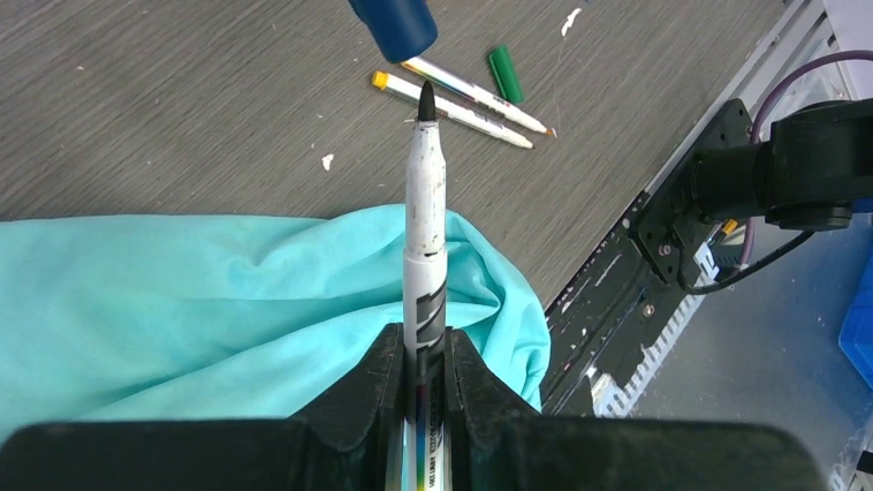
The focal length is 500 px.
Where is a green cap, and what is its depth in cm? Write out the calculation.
Location: (500, 60)
Edges: (495, 48), (515, 102)
Apparent span = sqrt((515 - 495)**2 + (102 - 48)**2) = 58 px
Real span ~ 4.0 cm
Depth = focal length * real span / apparent span = 500 * 4.0 / 58 = 34.5 cm
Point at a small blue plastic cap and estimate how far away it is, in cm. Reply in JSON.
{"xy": [408, 40], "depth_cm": 8.7}
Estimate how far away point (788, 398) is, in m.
0.55
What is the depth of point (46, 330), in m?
0.23
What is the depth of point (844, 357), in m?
0.60
